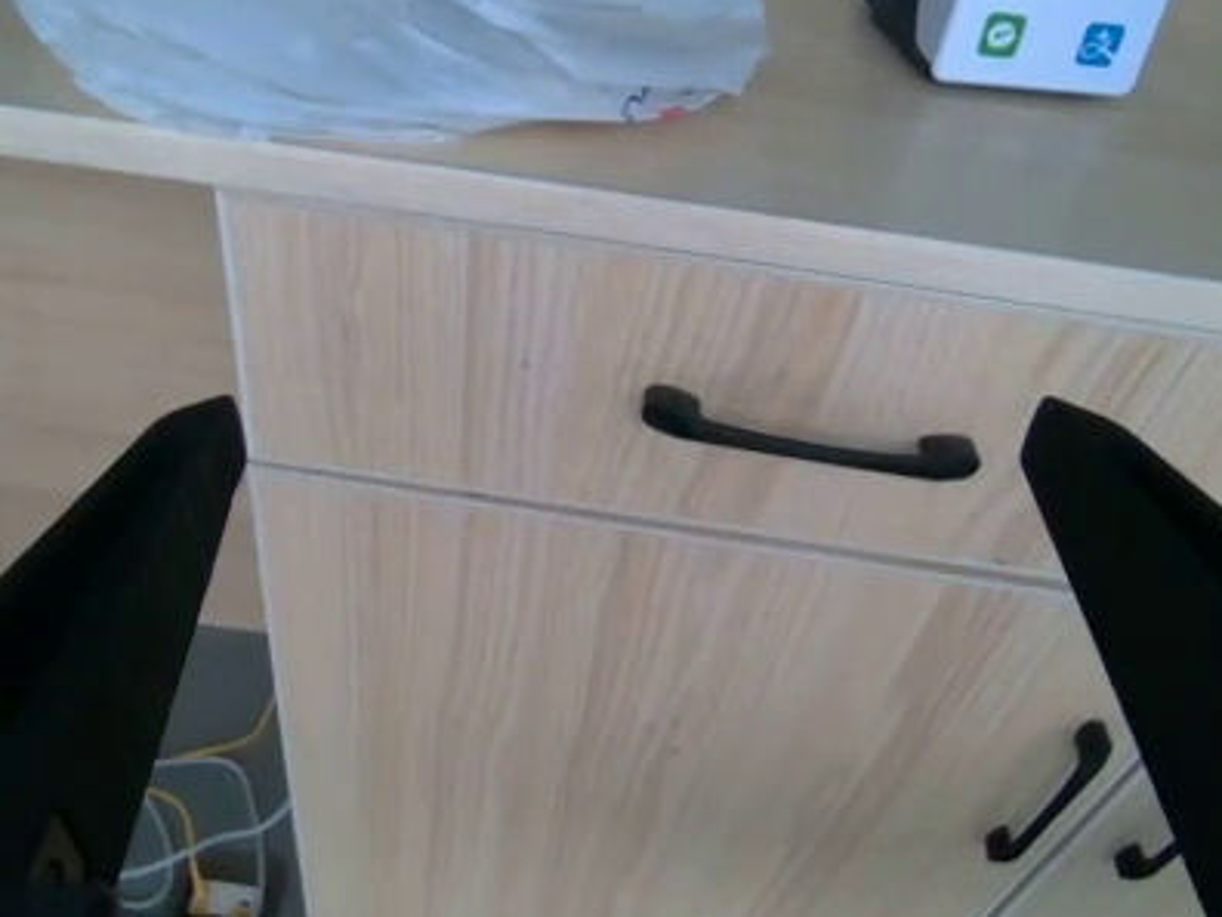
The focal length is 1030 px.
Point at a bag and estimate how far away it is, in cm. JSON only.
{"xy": [365, 16], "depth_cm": 32.6}
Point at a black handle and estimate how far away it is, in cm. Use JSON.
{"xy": [1010, 847], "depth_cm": 51.0}
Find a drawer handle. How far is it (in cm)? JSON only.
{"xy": [674, 415], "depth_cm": 32.4}
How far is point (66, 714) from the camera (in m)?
0.082
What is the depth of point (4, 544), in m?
1.336
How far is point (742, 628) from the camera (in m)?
0.412
